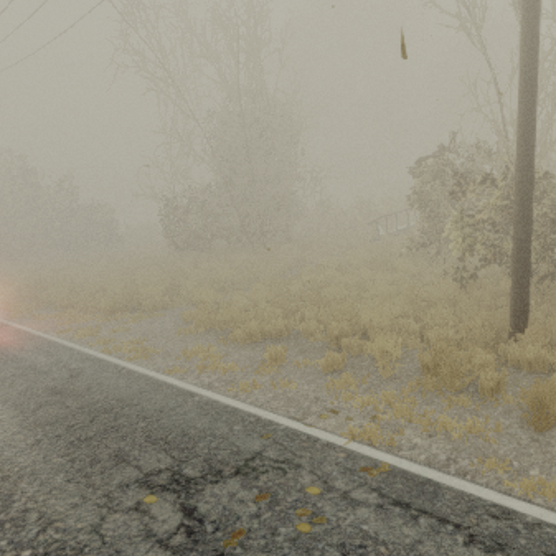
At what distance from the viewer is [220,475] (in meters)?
5.29

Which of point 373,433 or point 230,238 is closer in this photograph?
point 373,433

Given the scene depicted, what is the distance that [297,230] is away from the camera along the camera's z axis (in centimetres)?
2987

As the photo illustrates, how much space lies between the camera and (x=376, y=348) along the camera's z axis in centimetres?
761

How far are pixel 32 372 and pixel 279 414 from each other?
5.84m

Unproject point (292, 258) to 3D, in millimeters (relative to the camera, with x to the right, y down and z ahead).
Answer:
(604, -665, 20663)

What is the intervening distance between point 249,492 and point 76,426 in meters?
3.34

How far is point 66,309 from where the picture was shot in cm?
1729

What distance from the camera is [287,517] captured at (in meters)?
4.41

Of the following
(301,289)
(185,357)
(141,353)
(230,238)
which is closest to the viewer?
(185,357)

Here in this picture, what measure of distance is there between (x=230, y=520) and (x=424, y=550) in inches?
67.3

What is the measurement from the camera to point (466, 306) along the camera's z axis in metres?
10.1

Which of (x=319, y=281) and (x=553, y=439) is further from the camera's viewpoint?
(x=319, y=281)

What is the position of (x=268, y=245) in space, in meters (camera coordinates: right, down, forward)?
(-0.41, -1.37, 24.35)

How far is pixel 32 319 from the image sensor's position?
16.9 meters

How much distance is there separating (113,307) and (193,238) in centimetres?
1077

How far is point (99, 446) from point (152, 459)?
37.1 inches

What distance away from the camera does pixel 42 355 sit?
11.4m

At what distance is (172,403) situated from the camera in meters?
7.59

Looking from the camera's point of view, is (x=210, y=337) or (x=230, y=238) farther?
(x=230, y=238)

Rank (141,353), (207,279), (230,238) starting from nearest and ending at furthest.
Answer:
1. (141,353)
2. (207,279)
3. (230,238)

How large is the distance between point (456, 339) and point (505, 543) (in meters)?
5.31
